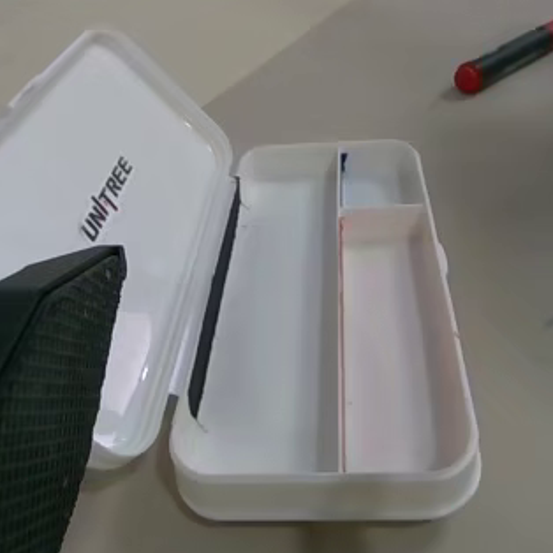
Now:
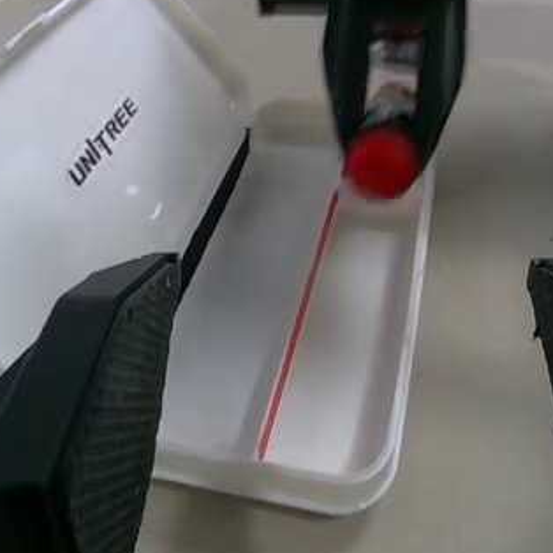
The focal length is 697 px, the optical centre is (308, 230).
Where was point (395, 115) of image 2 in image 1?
moved
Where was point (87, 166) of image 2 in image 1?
moved
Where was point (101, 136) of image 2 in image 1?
moved
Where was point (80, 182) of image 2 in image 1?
moved
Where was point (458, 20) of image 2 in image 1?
moved
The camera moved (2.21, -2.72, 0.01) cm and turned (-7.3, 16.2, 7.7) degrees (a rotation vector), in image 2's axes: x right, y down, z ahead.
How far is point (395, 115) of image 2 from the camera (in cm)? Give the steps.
In image 1: it moved, so can't triangulate
Estimated depth ≈ 22.4 cm
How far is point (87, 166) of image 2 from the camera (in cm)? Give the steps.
In image 1: it moved, so can't triangulate
Estimated depth ≈ 24.0 cm
